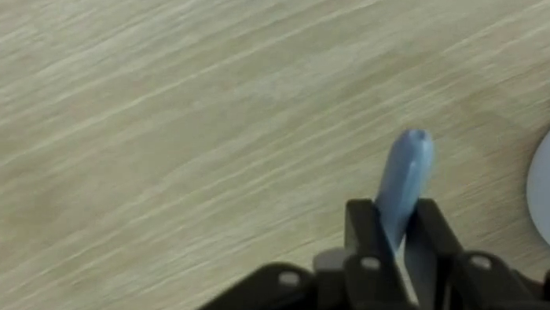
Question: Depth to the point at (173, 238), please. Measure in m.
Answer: 0.323

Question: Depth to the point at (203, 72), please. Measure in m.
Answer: 0.298

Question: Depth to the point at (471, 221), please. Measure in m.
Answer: 0.321

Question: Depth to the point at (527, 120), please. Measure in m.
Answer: 0.305

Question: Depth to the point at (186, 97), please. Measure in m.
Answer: 0.302

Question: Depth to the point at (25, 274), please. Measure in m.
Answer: 0.328

